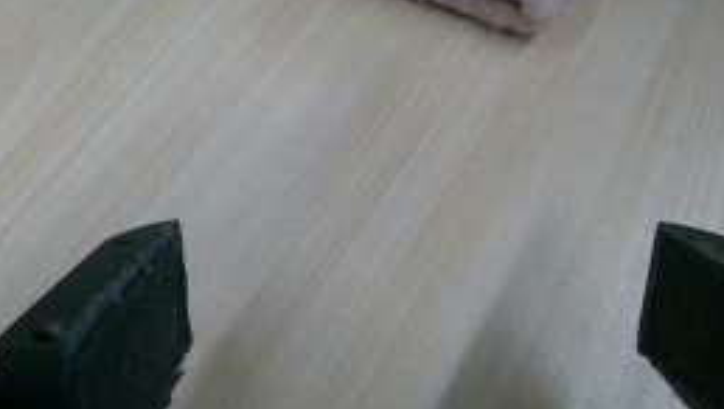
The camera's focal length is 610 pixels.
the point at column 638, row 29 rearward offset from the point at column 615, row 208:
1.0 inches
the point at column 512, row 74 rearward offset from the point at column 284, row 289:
1.2 inches
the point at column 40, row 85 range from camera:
5.4 inches
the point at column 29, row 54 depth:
5.5 inches
